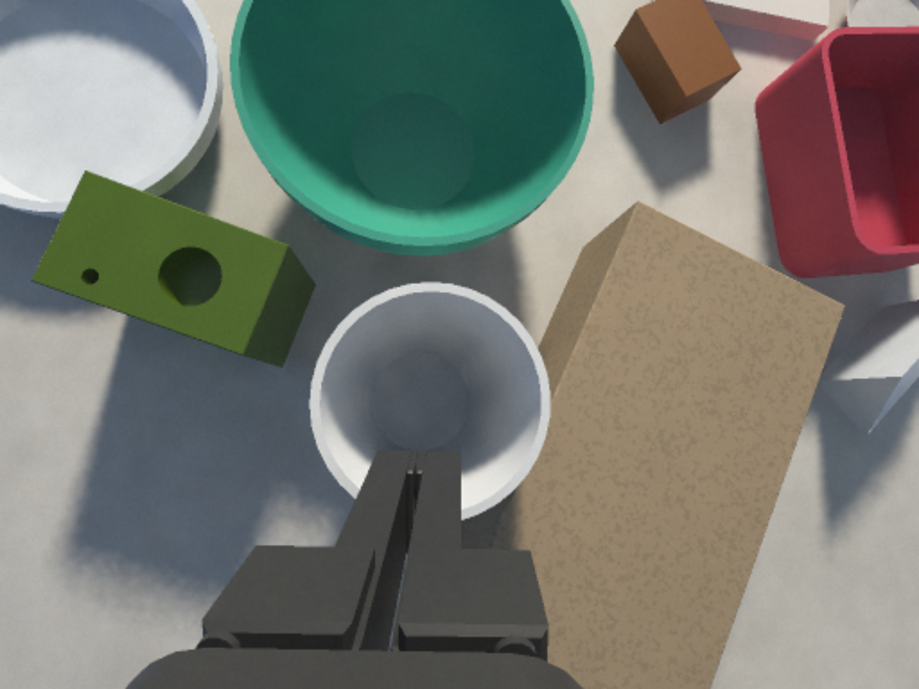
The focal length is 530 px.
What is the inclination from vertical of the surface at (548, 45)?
13°.
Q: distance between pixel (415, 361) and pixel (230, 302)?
9.4 centimeters.
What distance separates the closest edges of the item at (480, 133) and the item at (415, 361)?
2.1 centimeters.
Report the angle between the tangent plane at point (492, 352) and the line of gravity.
7°.
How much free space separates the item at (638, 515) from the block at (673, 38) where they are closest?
8.4 centimeters.
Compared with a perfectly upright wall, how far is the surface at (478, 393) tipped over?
8°.
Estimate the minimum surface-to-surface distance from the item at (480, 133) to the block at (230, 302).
1.5 centimeters.
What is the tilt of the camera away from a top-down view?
9°.
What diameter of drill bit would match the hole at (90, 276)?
0.6 centimeters.
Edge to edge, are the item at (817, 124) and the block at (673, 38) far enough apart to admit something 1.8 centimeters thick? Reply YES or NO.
YES.
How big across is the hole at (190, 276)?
2.2 centimeters.
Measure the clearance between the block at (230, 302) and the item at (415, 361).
3.3 centimeters.
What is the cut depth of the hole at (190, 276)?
1.2 centimeters.
